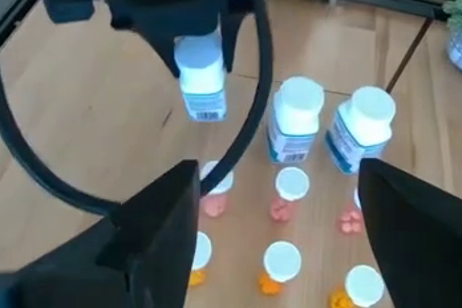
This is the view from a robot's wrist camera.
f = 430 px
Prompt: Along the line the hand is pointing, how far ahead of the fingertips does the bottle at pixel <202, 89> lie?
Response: 0.239 m.

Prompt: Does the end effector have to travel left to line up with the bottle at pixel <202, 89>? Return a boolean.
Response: True

